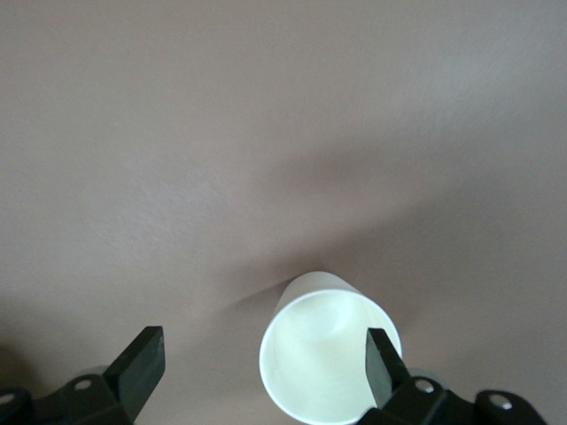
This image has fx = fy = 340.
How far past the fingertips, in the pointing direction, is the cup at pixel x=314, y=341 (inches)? 3.6
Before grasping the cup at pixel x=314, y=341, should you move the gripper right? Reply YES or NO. YES
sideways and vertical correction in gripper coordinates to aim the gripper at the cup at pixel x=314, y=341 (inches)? 1.2 right; 1.6 down
